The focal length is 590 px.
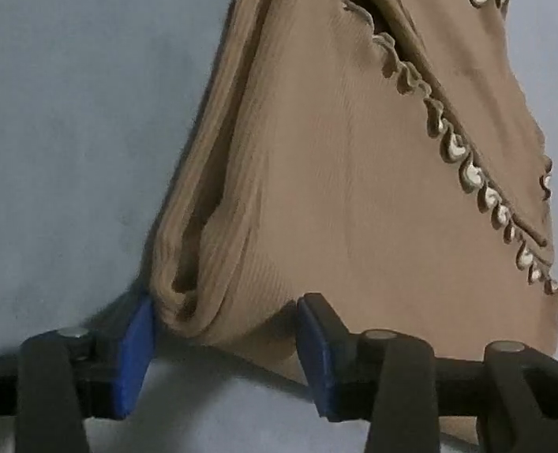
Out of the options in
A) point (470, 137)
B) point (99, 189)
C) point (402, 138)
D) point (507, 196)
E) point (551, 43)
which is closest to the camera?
point (99, 189)

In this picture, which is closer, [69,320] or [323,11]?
[69,320]

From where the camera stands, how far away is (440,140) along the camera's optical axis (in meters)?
0.278

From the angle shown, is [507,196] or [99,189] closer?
[99,189]

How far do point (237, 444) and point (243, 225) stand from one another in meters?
0.074

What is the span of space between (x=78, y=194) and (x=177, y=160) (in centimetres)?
3.6

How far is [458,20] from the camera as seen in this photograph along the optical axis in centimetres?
33.4

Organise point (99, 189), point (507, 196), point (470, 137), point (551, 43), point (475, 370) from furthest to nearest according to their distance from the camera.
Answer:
point (551, 43) > point (507, 196) > point (470, 137) > point (99, 189) > point (475, 370)

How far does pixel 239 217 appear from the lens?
15.3cm

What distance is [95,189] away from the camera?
0.144m

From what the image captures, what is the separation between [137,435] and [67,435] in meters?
0.084

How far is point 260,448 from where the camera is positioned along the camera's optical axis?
0.185 m

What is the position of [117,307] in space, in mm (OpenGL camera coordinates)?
(-40, -21, -141)

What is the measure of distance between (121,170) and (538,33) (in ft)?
2.099

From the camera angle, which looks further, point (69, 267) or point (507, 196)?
point (507, 196)

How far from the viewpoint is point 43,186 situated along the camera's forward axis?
131 mm

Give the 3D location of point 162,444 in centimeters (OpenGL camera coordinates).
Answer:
(-3.1, -6.1, -15.3)

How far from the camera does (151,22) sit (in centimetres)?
16.3

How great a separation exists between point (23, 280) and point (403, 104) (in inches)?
7.09

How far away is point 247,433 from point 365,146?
0.112 meters

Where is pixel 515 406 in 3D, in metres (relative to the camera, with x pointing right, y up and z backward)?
(0.035, -0.027, -0.078)

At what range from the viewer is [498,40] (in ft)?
1.335

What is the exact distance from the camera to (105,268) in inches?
5.68
